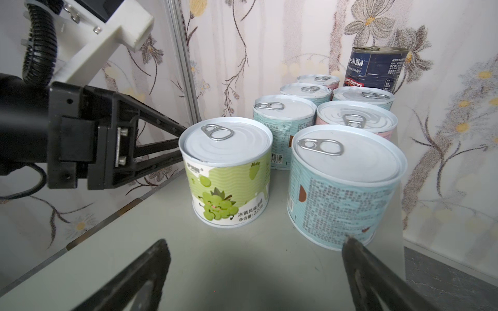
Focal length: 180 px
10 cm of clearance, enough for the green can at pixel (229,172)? yes
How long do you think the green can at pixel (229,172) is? 9.2 cm
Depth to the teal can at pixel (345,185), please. 10.2 cm
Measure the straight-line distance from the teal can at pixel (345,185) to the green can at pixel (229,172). 7.1 cm
